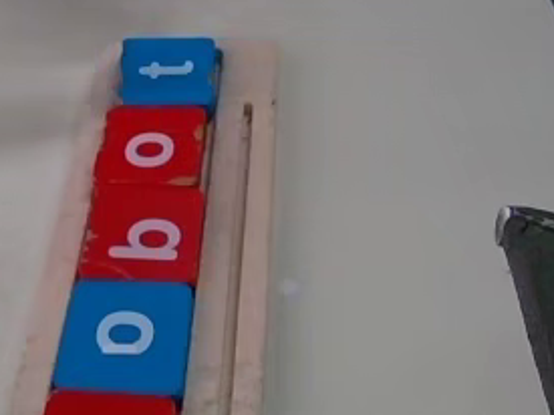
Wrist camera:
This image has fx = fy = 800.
Operator: What depth does the camera see the spot at pixel <144, 101> at in centimetres?
Robot: 23.6cm.
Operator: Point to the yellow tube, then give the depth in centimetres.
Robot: Yellow tube not found.
Operator: Estimate the distance that separates the spot at pixel <446, 55> and the spot at pixel <13, 137>. Measure in centimetres.
Robot: 14.2cm.
Operator: Is the spot at pixel <321, 39> more in the foreground than the long pale-wood tray seen at <250, 349>?
Robot: No.
